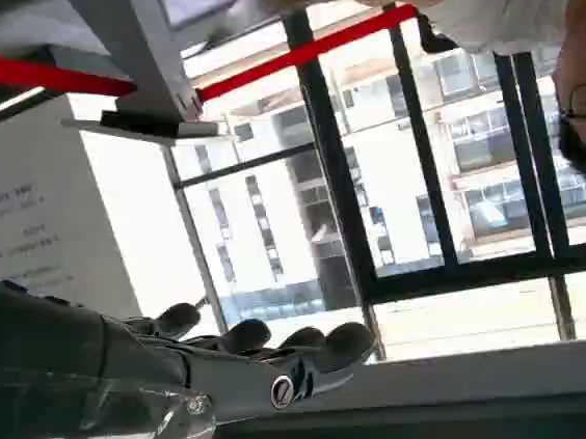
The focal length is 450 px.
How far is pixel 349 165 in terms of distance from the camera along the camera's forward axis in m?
3.506

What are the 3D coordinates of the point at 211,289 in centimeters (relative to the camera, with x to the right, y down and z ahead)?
(-72.9, 61.8, 392.7)

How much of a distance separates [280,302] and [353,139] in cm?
149.1

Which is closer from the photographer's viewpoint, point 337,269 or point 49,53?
point 49,53

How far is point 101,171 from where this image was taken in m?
2.762

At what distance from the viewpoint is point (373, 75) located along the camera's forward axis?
333.1 cm

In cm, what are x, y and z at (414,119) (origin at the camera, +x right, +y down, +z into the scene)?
(85.6, -71.5, 334.0)

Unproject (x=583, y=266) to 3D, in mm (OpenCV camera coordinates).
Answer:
(2057, 336, 3411)

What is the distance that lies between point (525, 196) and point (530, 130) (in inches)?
18.28

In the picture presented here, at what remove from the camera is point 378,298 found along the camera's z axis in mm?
3716

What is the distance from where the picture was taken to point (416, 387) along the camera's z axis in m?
3.463

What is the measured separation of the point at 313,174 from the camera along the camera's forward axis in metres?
3.561

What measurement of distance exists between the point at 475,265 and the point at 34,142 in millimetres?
3243

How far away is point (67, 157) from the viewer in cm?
270.7

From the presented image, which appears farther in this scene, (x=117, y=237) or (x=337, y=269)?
(x=337, y=269)

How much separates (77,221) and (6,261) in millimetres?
612

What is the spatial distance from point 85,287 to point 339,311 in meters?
2.023

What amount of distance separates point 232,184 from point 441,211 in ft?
5.345

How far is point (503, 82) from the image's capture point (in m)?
3.205

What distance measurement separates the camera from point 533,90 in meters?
3.168
